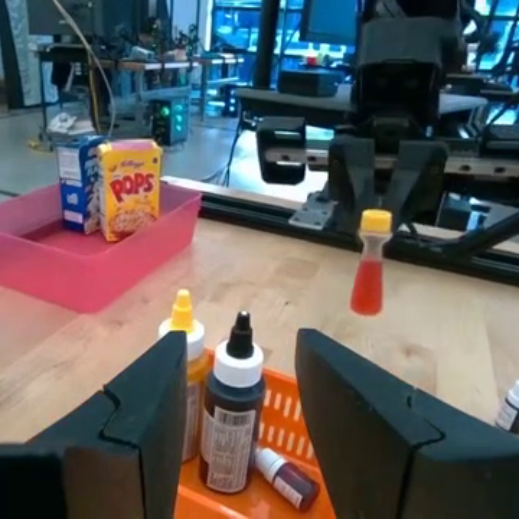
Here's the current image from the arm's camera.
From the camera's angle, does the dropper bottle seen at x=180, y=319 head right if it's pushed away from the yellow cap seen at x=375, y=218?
No.
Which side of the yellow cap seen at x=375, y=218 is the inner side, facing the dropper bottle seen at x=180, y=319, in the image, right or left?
Left.
